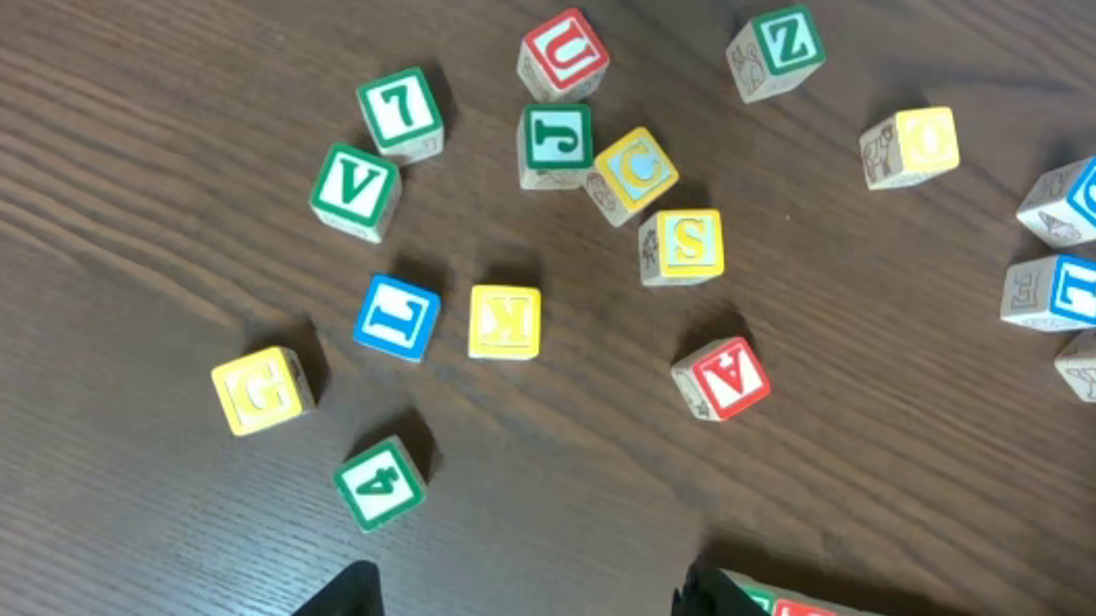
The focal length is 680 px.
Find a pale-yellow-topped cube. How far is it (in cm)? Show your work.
Pixel: (263, 392)
Endpoints: (250, 354), (274, 422)
Size in pixels = √((274 - 250)² + (422 - 354)²) = 72 px
True size ≈ 3.0 cm
Depth = focal length · true size / size in pixels = 680 · 3.0 / 72 = 28.3 cm
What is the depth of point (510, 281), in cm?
32.6
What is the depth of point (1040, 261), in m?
0.33
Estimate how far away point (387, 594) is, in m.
0.31
